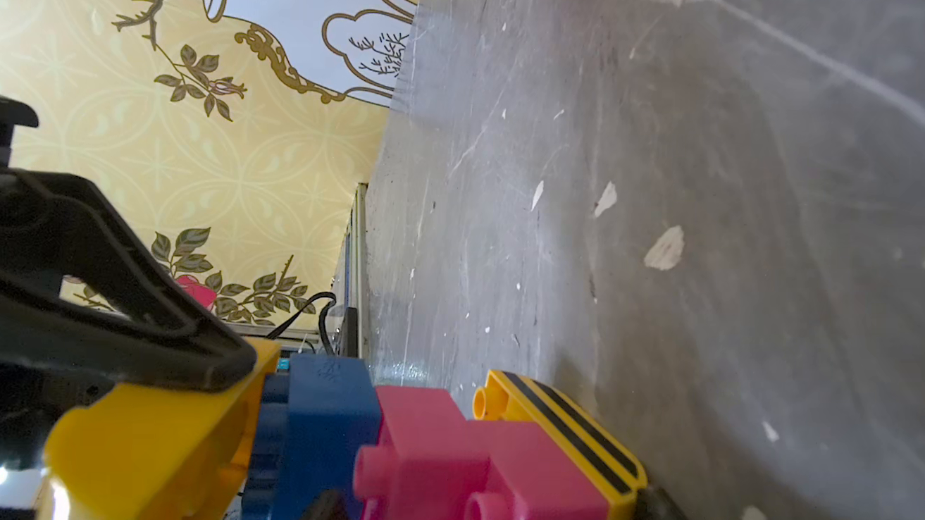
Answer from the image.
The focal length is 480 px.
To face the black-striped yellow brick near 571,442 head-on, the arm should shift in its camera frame up.
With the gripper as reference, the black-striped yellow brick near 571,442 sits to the right.
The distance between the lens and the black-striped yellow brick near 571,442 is 9 cm.
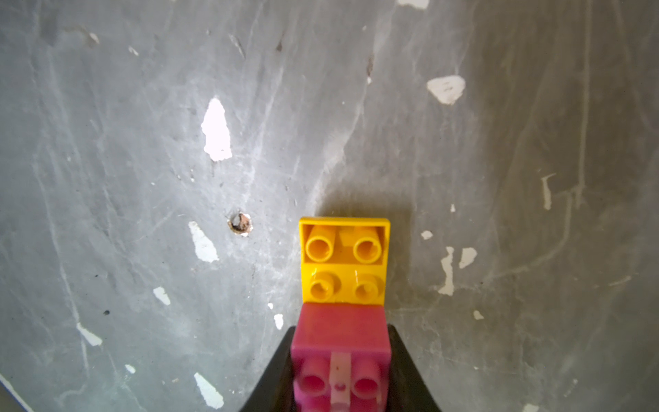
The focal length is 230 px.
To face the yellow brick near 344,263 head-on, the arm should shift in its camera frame up.
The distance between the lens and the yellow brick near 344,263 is 8 cm.
